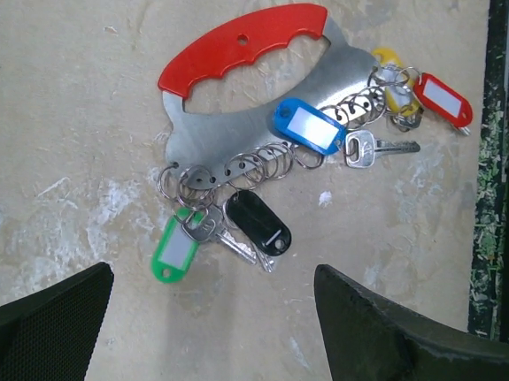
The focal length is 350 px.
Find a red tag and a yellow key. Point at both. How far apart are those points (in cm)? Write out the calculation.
Red tag: pixel (433, 93), depth ≈ 22.7 cm
Yellow key: pixel (401, 102), depth ≈ 22.8 cm
Gap in the image plane ≈ 2.1 cm
Depth gap = 22.8 - 22.7 = 0.1 cm
Distance = sqrt(gap in the image plane^2 + depth gap^2) = sqrt(2.1^2 + 0.1^2) = 2.1 cm
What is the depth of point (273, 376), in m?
0.220
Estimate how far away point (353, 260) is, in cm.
22.6
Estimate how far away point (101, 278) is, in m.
0.133
